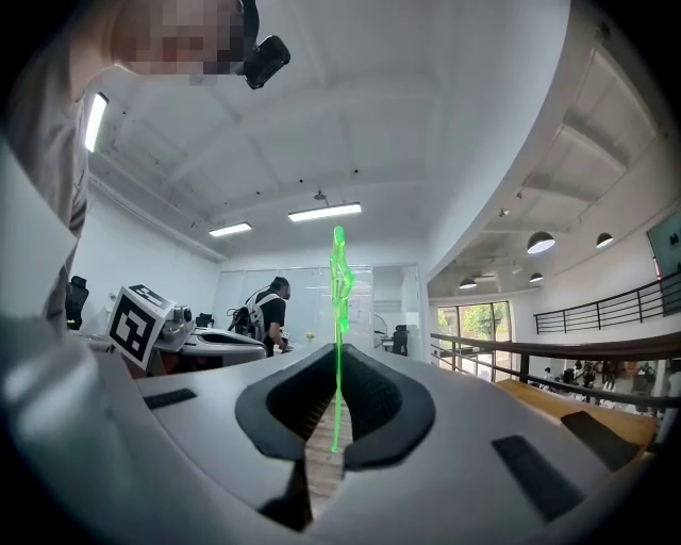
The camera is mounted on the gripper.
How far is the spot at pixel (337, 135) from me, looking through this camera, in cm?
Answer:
Its depth is about 203.0 centimeters.
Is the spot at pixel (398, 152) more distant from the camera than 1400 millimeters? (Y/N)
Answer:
Y
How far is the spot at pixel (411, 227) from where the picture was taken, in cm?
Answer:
328.0 centimeters from the camera.
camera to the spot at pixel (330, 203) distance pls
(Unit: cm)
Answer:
Depth: 330.0 centimeters.
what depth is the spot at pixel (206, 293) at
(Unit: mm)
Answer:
Around 3877 millimeters.
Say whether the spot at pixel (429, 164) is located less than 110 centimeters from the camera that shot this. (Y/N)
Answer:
N
